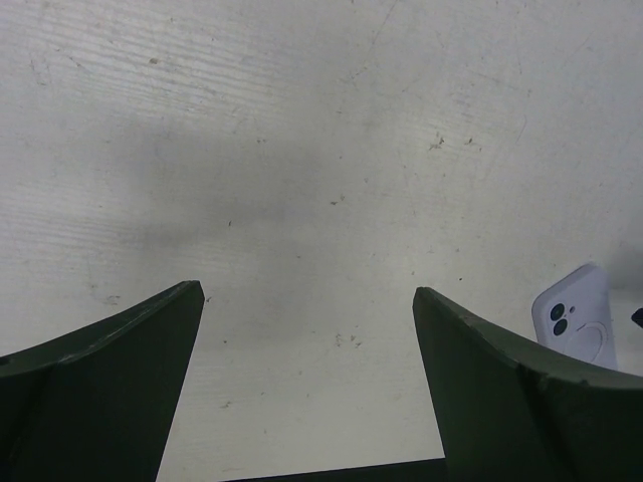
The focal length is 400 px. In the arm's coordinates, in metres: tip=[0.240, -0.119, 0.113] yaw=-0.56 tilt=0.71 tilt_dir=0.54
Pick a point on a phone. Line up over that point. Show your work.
Phone: at (570, 313)
Spot straight below the gripper: (254, 233)
Gap right in the image ≈ 0.287 m
Gap up in the image ≈ -0.098 m
Image right, in the arm's axes = (cos(yaw), sin(yaw)) = (cos(-0.56), sin(-0.56)) = (0.847, -0.531)
Image up, in the arm's axes = (-sin(yaw), cos(yaw)) = (0.531, 0.847)
Move = gap right * image right + gap up * image up = 0.287 * (0.847, -0.531) + (-0.098) * (0.531, 0.847) = (0.191, -0.235) m
Target = tip + move = (0.240, -0.119) + (0.191, -0.235) = (0.431, -0.354) m
Length of the move = sqrt(0.191^2 + (-0.235)^2) = 0.303 m
Already lined up (within 0.02 m)? 0.303 >= 0.02, so no
